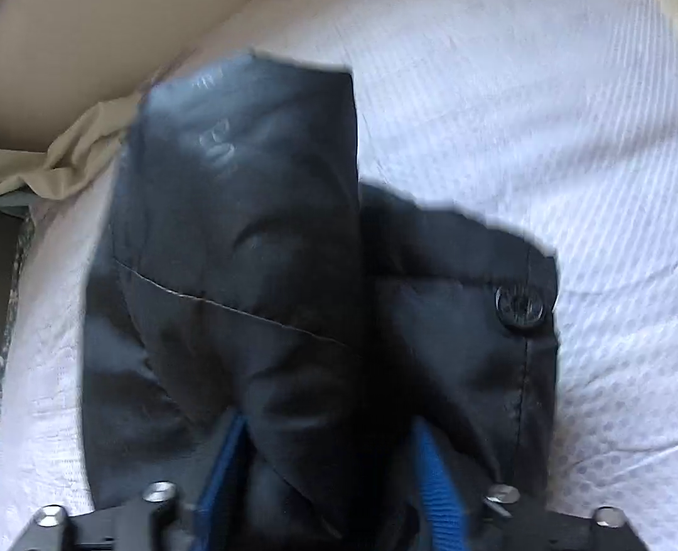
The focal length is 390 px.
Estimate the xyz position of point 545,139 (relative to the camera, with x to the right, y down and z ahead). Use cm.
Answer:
(12.0, -8.2, 19.4)

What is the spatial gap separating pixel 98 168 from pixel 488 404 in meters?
0.806

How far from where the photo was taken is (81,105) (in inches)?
28.38

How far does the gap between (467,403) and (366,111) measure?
0.823ft

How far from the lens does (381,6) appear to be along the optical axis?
1.188 feet

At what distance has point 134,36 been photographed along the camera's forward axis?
626mm

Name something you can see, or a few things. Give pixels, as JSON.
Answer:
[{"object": "shiny plastic-looking button", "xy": [519, 306]}]

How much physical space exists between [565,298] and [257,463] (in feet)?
0.484

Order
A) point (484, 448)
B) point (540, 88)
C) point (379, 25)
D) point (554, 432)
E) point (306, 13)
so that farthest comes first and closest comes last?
point (306, 13) → point (379, 25) → point (540, 88) → point (554, 432) → point (484, 448)

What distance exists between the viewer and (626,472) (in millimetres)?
111

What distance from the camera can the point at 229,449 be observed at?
0.287 ft

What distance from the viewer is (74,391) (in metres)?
0.408

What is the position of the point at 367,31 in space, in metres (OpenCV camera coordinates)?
(0.031, -0.257, 0.348)

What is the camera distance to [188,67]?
2.090 feet

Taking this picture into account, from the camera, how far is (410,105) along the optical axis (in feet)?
0.863

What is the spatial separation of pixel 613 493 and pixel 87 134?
964mm

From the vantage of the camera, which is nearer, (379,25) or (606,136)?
(606,136)

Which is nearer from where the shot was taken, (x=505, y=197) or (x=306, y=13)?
(x=505, y=197)
